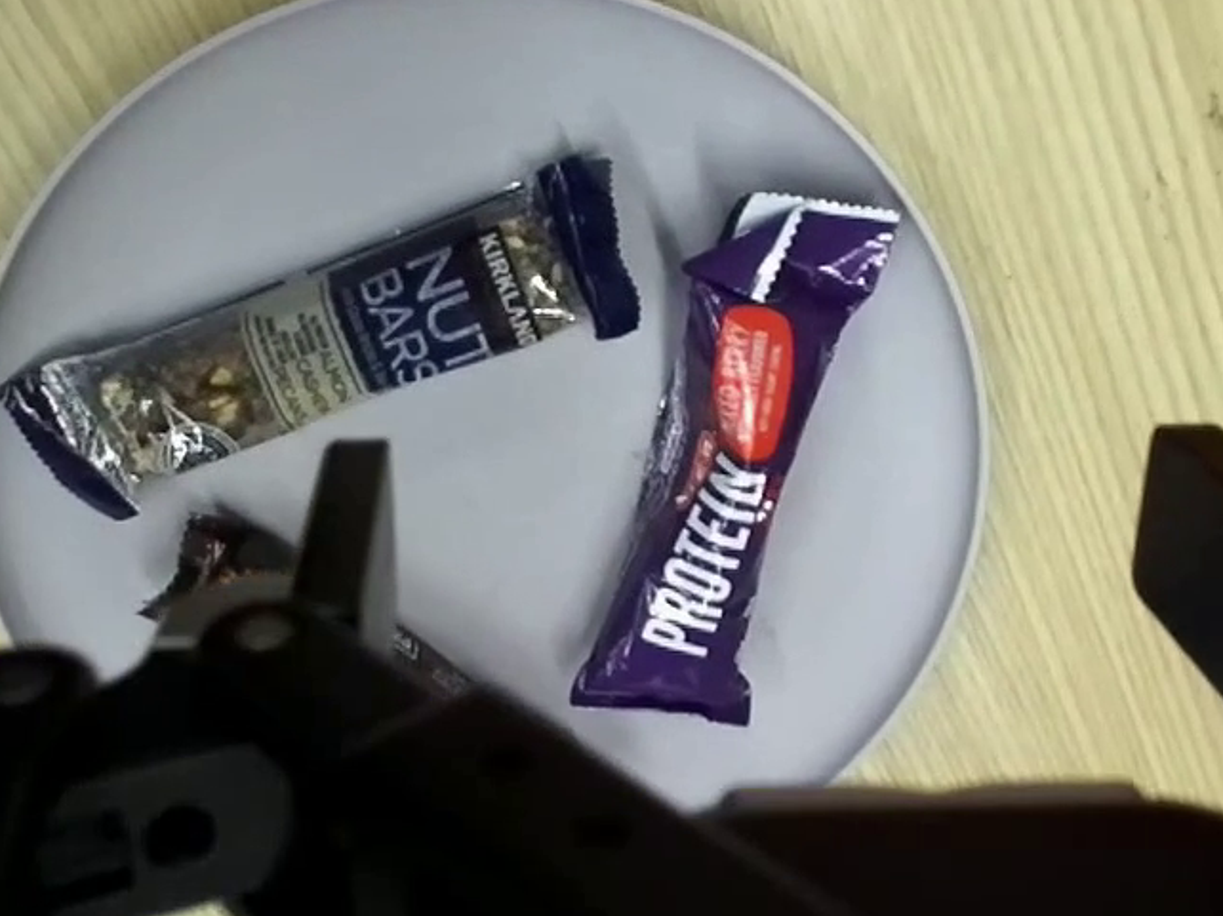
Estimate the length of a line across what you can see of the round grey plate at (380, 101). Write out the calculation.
True span ≈ 25.5 cm
Edges: (8, 253), (984, 473)
Apparent span = sqrt((984 - 8)^2 + (473 - 253)^2) = 1000 px
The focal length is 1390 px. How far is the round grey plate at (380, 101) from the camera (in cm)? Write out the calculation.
Distance from the camera = focal length * true span / apparent span = 1390 * 25.5 / 1000 = 35.4 cm
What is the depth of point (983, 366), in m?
0.370
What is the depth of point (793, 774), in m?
0.396
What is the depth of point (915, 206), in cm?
35.6
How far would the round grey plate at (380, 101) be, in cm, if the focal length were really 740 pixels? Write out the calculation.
Distance from the camera = focal length * true span / apparent span = 740 * 25.5 / 1000 = 18.9 cm
